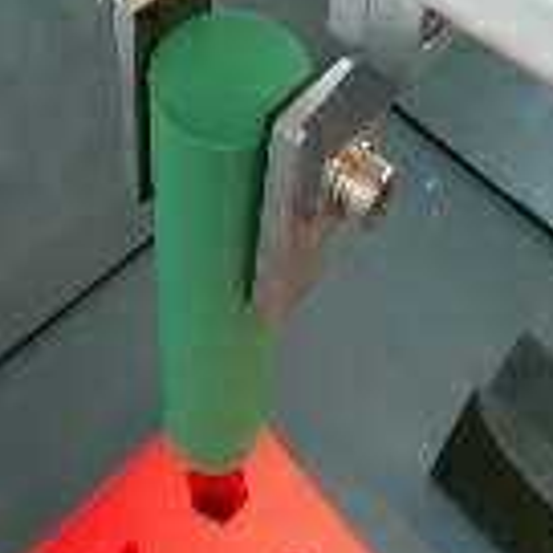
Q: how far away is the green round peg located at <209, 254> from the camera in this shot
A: Approximately 5.3 in.
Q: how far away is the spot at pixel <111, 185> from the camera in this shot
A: Approximately 19.7 in.
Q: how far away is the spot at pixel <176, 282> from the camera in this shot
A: Approximately 5.7 in.
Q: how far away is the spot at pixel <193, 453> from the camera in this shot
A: Approximately 7.3 in.
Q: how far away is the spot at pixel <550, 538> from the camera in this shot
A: Approximately 15.5 in.
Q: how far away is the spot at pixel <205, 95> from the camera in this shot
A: Approximately 4.9 in.
